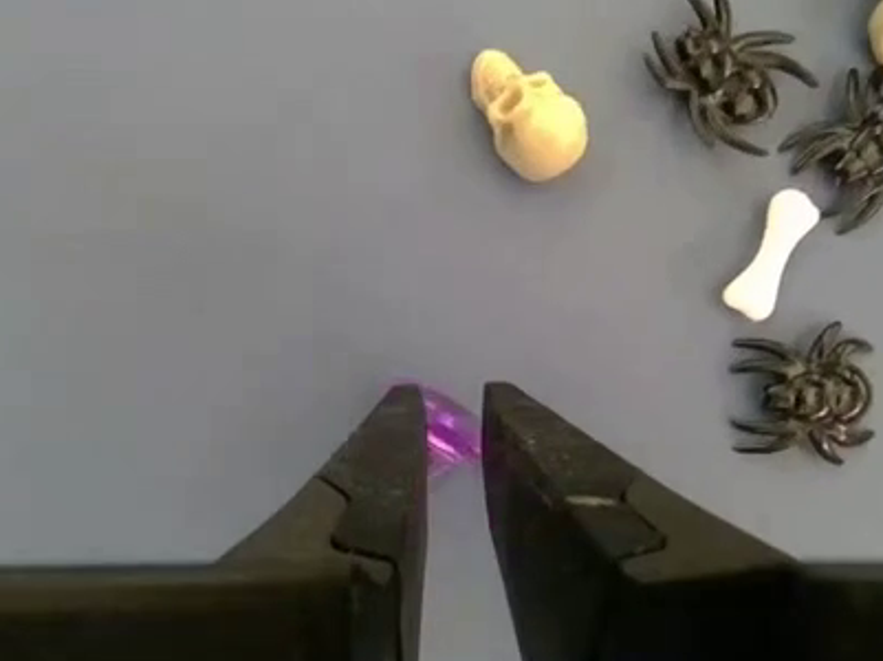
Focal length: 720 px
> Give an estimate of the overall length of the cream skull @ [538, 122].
Best guess, 2.5 centimeters.
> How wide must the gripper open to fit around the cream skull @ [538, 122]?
About 1.4 centimeters, judging by the image.
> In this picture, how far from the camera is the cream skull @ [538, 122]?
Approximately 12.0 centimeters.
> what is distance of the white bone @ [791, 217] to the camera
I'd say 13.5 centimeters.
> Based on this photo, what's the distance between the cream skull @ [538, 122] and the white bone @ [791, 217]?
About 5.5 centimeters, straight-line.
